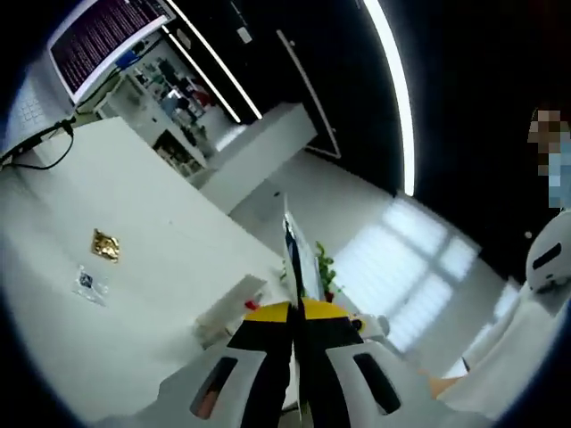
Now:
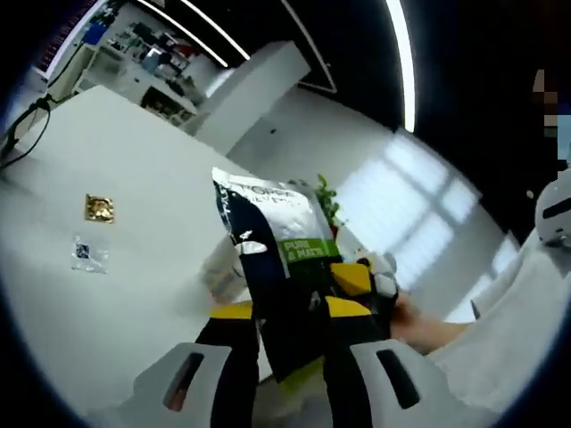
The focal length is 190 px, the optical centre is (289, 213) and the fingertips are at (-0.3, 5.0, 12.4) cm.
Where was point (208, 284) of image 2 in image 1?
[199, 338]
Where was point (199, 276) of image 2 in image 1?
[192, 329]
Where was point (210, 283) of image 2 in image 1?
[201, 337]
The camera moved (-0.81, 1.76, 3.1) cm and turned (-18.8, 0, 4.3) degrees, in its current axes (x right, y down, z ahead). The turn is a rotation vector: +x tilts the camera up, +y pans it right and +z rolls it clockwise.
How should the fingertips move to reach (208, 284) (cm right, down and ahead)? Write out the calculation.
In image 1: (199, 338)
Lens distortion: too large to triangulate
Depth by eye ~ 31.2 cm
Right of the camera ~ -15.1 cm
Down from the camera ~ 13.4 cm
From the fingertips = (right, down, depth) - fingertips = (-15.1, 13.4, 31.2) - (-0.3, 5.0, 12.4) = (-14.8, 8.4, 18.8) cm
Would closing now pinch that exact spot? no
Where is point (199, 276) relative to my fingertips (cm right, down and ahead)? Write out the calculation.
In image 1: (192, 329)
Lens distortion: too large to triangulate
Depth by eye ~ 31.3 cm
Right of the camera ~ -16.9 cm
Down from the camera ~ 12.0 cm
From the fingertips = (right, down, depth) - fingertips = (-16.9, 12.0, 31.3) - (-0.3, 5.0, 12.4) = (-16.6, 7.0, 18.9) cm
Would closing now pinch that exact spot? no
